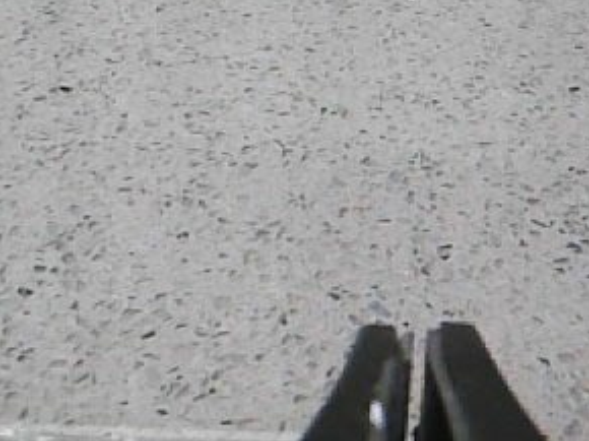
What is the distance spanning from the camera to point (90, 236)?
21.4cm

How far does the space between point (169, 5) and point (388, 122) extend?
0.082 metres

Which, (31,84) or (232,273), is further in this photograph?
(31,84)

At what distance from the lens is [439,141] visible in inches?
9.33

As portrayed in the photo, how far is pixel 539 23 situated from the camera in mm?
281

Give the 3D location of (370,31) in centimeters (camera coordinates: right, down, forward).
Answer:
(2.1, -5.3, 27.7)

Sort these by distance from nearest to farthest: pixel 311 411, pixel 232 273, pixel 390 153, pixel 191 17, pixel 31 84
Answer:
pixel 311 411, pixel 232 273, pixel 390 153, pixel 31 84, pixel 191 17

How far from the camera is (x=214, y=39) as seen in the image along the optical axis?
273 millimetres

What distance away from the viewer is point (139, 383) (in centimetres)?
18.5

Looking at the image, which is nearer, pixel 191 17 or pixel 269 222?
pixel 269 222

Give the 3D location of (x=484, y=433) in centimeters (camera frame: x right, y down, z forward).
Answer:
(1.6, 1.8, 8.8)

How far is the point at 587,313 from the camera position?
7.64 inches

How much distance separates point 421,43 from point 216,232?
92 mm

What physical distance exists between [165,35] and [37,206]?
0.241 feet

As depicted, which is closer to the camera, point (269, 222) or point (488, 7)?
point (269, 222)

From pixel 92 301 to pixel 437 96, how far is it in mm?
101

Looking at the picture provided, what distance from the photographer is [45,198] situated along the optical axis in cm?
22.2

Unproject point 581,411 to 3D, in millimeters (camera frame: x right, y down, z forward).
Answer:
(51, 34, 177)

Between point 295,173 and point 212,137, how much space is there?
0.95 inches

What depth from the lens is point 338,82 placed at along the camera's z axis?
25.6 cm

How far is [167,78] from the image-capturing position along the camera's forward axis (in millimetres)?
258

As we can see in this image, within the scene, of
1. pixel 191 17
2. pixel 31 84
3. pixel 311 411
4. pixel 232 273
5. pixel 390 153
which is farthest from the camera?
pixel 191 17

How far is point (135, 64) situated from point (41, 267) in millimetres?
75
